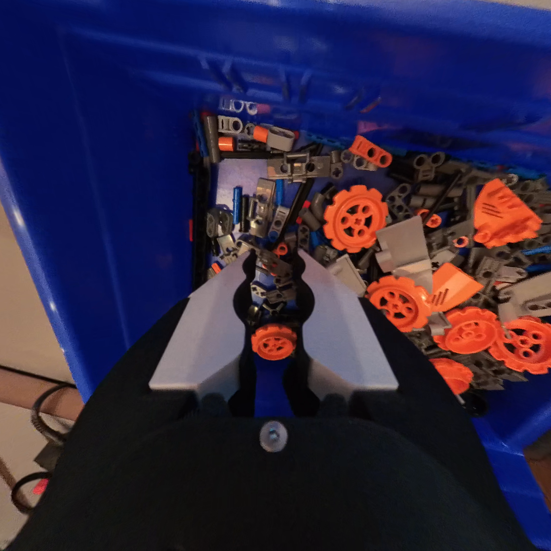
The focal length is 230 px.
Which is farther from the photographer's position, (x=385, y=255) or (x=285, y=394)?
(x=285, y=394)

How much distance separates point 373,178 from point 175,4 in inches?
5.00

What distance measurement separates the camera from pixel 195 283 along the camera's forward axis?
0.179 metres

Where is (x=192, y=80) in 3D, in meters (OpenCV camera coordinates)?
(-0.031, -0.073, 0.087)

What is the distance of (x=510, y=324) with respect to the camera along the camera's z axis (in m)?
0.163

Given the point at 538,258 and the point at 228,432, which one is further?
the point at 538,258

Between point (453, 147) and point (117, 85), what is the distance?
14.9cm

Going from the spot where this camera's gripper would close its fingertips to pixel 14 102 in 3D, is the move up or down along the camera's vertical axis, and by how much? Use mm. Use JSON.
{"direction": "up", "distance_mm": 30}

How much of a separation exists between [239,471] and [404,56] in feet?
0.315

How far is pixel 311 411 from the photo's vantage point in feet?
0.578

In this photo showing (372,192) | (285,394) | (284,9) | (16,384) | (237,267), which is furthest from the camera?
(16,384)

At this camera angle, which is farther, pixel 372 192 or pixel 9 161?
pixel 372 192

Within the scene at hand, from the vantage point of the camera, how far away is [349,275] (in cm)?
16.3

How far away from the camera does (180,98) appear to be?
110 mm

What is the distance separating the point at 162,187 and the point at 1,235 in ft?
0.574

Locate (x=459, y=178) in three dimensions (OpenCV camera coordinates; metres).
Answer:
(0.103, -0.054, 0.129)

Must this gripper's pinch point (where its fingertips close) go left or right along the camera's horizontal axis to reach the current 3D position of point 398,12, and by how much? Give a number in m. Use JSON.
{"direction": "right", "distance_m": 0.023}

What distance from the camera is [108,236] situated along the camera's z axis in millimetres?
99

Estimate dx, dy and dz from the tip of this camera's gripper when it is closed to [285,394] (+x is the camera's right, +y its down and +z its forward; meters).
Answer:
(0.008, 0.115, 0.041)

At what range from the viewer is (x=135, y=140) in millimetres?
102

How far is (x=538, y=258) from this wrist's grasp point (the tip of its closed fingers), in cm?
17.5

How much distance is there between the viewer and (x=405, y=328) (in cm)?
15.3

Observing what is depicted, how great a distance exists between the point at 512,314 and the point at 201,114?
0.236 meters

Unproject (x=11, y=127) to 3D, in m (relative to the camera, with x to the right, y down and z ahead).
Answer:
(-0.071, -0.040, 0.062)

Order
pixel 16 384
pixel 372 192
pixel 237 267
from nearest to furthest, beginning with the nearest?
pixel 237 267 < pixel 372 192 < pixel 16 384

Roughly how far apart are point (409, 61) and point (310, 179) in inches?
3.54

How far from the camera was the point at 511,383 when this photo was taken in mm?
180
